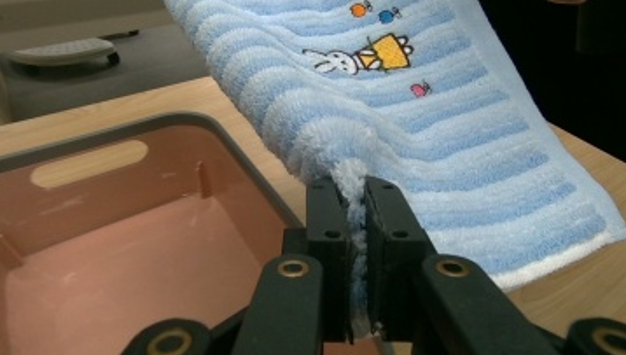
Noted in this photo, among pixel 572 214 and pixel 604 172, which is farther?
pixel 604 172

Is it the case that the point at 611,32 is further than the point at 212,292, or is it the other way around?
the point at 212,292

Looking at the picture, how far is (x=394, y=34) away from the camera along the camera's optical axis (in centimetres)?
20.3

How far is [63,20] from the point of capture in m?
1.197

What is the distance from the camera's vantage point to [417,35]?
0.664 feet

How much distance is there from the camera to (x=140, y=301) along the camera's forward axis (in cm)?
27.9

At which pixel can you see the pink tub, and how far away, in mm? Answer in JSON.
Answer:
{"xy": [70, 240], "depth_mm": 315}

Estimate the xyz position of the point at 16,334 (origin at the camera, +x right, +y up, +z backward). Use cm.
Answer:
(-20.5, -10.9, -25.5)

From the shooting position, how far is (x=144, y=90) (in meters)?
1.598

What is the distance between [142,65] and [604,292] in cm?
187.6

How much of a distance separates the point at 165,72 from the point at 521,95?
1.764m

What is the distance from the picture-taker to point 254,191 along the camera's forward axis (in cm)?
26.7

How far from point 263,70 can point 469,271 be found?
104 mm

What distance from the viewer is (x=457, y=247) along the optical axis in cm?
13.7

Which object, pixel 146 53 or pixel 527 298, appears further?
pixel 146 53

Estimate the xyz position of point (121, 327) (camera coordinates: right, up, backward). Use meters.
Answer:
(-0.136, -0.107, -0.263)

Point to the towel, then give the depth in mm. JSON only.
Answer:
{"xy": [427, 90], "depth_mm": 187}

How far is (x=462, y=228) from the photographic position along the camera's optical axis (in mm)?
146
